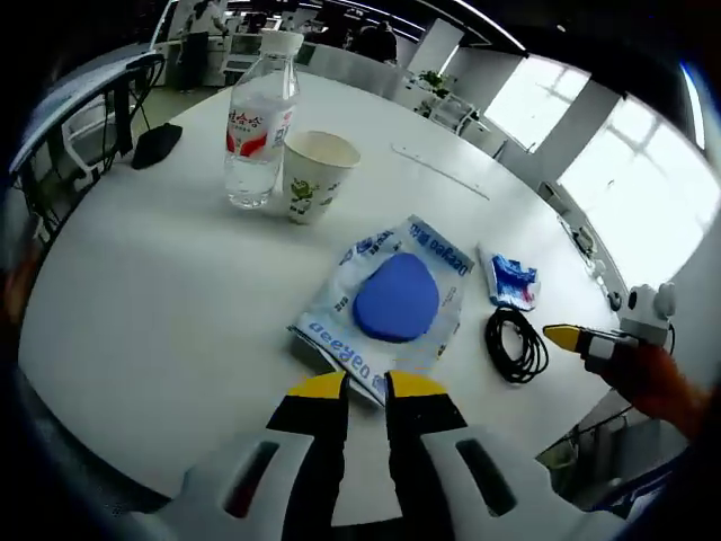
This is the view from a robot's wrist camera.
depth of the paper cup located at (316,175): 19 cm.
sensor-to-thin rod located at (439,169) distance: 51 cm.
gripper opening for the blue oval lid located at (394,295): 7 cm.
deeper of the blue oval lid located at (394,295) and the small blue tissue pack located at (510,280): The small blue tissue pack.
